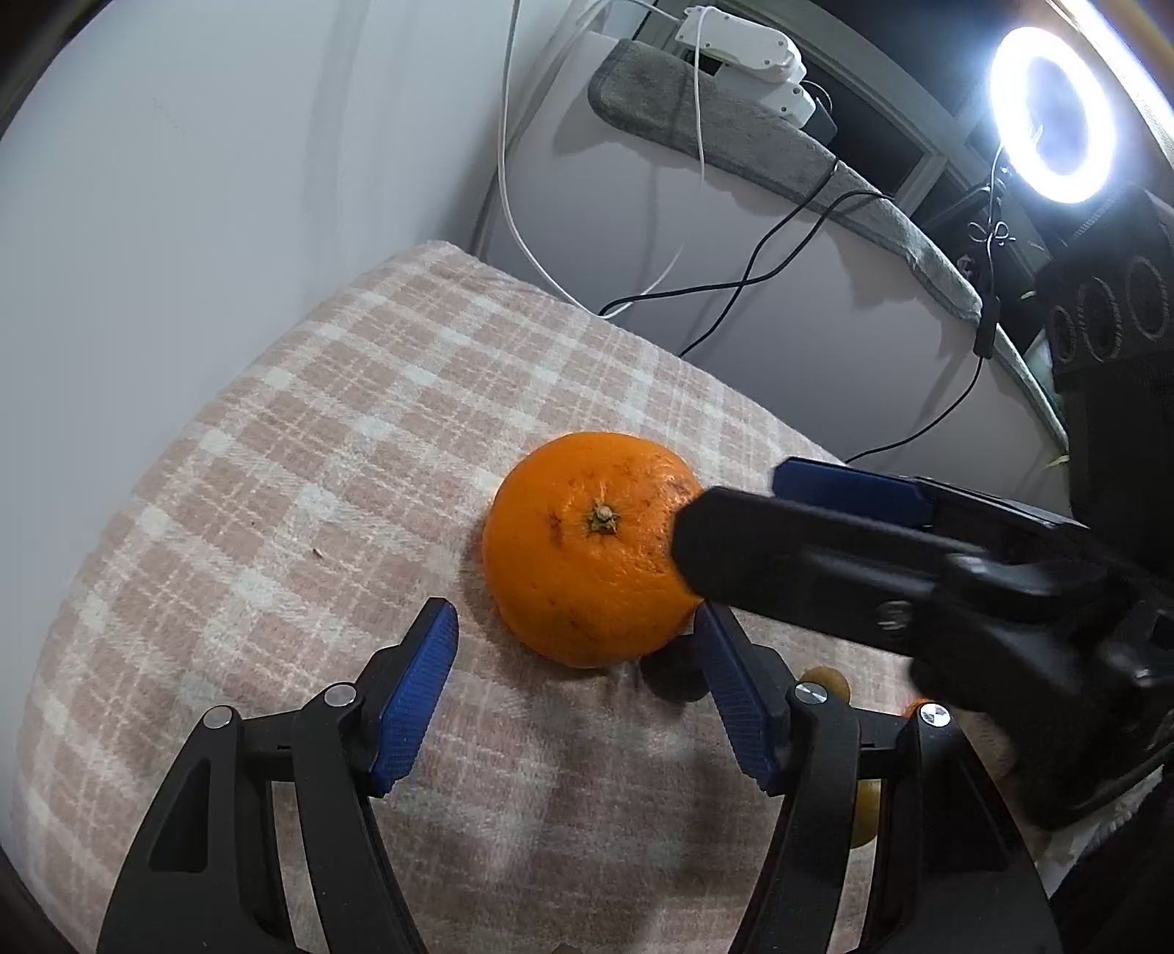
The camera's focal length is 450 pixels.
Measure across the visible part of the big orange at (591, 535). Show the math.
Physical size ≈ 6.8 cm
Endpoints: (588, 667), (594, 433)
Apparent size = √((594 - 588)² + (667 - 433)²) = 234 px
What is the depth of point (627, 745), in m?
0.128
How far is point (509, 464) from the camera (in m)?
0.180
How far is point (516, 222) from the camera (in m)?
0.373
